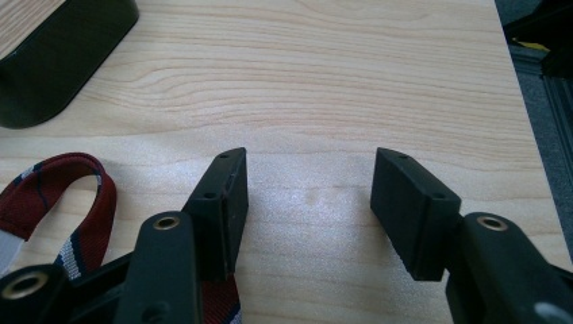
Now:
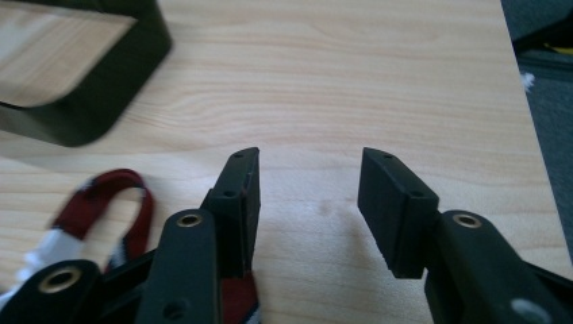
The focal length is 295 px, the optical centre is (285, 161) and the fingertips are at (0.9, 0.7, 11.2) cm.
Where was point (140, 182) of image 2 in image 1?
[100, 168]
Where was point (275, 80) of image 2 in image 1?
[254, 56]
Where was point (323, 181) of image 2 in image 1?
[309, 166]
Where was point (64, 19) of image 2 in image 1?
out of view
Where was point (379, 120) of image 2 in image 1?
[368, 101]
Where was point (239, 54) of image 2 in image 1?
[214, 27]
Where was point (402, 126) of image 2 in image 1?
[392, 107]
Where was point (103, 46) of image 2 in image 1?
[52, 12]
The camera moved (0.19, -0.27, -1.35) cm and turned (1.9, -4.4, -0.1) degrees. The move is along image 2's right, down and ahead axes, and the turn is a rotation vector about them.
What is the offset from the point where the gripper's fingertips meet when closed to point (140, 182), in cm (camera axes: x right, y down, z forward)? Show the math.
In image 1: (100, 168)
Lens distortion: small, but there's too little parallax to triangulate reliably
Depth ≈ 12.8 cm
Right of the camera = (x − centre x) × depth ÷ focal length = (140 − 285) × 12.8 ÷ 295 = -6.3 cm
Down from the camera = (y − centre y) × depth ÷ focal length = (182 − 161) × 12.8 ÷ 295 = 0.9 cm
Offset = (right, down, depth) − fingertips = (-6.3, 0.9, 12.8) − (0.9, 0.7, 11.2) = (-7.2, 0.2, 1.6) cm
If I closed now, would that point be between the fingertips? no
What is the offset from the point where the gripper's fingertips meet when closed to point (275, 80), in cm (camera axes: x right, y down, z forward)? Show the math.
In image 1: (254, 56)
Lens distortion: small
Without the rotation = (254, 56) rotated by (-1.9, 4.4, 0.1) degrees = (277, 67)
Shift in y = 67 − 80 = -13 px
Pixels from centre = 67 − 161 = -94 px
Depth = (focal length × move down − pixels from centre × move ahead) ÷ shift = (295 × (-0.27) − (-94) × (-1.35)) ÷ (-13) = (-79.65 − 126.9) ÷ (-13) = -206.55 ÷ (-13) = 15.9 cm
Right of the camera = (x − centre x) × depth ÷ focal length = (275 − 285) × 15.9 ÷ 295 = -0.5 cm
Down from the camera = (y − centre y) × depth ÷ focal length = (80 − 161) × 15.9 ÷ 295 = -4.4 cm
Offset = (right, down, depth) − fingertips = (-0.5, -4.4, 15.9) − (0.9, 0.7, 11.2) = (-1.4, -5.1, 4.7) cm
If I closed now, would that point be between the fingertips? no
